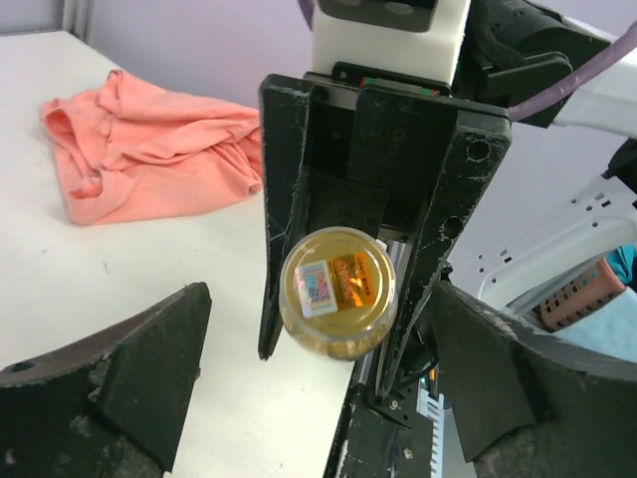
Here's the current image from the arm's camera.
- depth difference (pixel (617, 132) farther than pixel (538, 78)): 77 millimetres
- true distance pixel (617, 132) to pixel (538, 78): 128 millimetres
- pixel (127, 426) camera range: 85 millimetres
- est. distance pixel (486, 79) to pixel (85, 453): 230 millimetres
